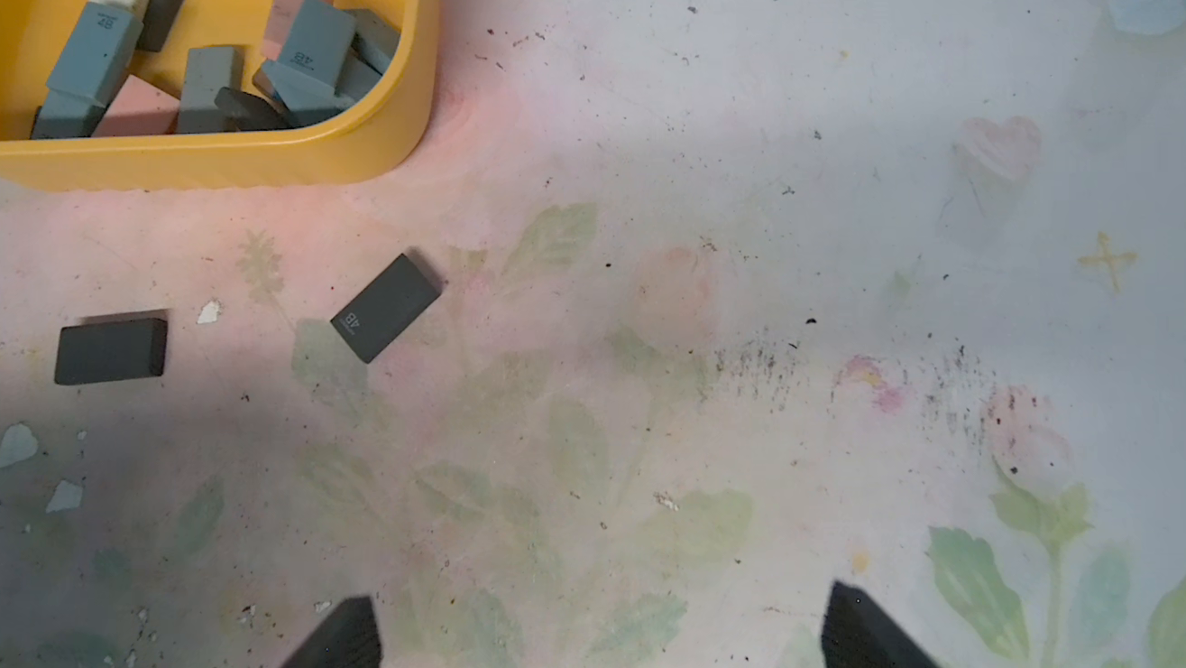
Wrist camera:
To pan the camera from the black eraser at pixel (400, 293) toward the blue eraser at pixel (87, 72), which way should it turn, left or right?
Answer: left
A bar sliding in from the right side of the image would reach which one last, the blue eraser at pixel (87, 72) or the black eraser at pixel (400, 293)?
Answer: the blue eraser
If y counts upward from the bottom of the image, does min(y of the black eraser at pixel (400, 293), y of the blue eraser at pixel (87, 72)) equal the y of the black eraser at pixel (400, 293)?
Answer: yes
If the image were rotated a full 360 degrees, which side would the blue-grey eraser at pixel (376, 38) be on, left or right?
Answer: left
